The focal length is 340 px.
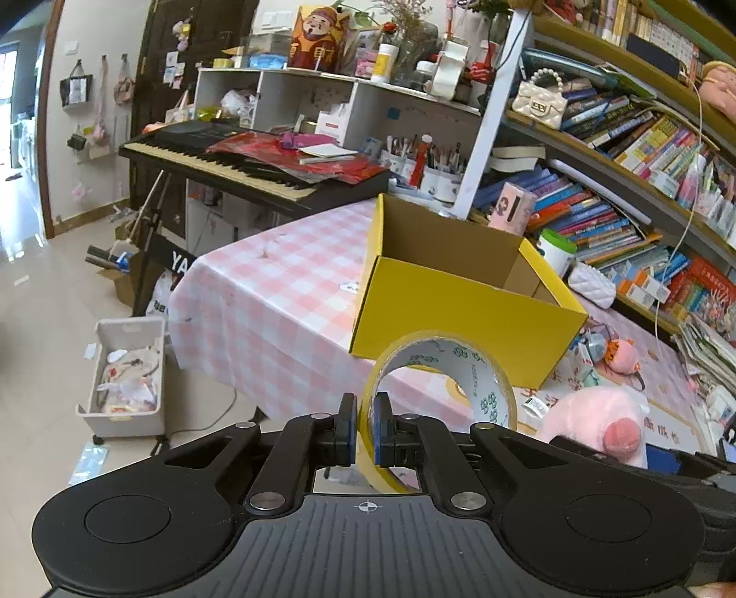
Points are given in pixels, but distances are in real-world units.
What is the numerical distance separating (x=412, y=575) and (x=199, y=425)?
1.19m

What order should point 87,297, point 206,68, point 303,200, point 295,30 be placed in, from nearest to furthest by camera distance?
point 303,200
point 295,30
point 206,68
point 87,297

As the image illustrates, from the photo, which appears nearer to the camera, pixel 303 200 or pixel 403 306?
pixel 403 306

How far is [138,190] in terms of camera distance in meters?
1.98

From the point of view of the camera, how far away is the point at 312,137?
92.5 centimetres

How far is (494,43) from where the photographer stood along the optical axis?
658mm

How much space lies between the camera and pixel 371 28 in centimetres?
86.2

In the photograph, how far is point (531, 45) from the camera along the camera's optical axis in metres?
0.58

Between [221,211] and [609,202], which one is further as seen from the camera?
[221,211]

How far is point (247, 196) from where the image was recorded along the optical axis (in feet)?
2.39

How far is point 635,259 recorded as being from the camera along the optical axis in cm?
71.6

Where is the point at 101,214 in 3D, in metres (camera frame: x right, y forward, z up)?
(-1.986, 1.875, 0.763)

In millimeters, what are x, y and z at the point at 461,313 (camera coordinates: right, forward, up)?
(88, 324, 3)

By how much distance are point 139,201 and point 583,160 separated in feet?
8.74

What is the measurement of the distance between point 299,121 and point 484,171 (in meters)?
0.77

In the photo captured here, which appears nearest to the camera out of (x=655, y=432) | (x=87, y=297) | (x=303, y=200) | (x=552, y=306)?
(x=552, y=306)

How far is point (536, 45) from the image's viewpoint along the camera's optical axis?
0.66 metres

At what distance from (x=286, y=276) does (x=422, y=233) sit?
0.21m

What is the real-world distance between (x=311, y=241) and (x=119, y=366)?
0.99 m

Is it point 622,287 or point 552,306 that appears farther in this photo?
point 622,287

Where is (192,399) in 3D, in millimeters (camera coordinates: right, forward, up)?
(-637, 1088, -292)

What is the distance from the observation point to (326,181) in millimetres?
760

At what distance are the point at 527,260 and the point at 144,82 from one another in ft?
8.41
